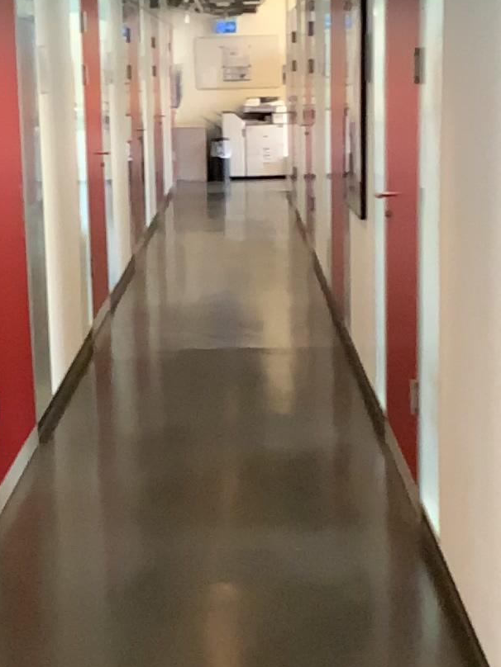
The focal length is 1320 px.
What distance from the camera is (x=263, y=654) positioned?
356 cm

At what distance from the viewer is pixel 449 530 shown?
3839 millimetres

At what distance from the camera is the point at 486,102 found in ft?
10.8

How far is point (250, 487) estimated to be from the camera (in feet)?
16.1

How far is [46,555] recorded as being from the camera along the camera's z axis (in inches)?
169
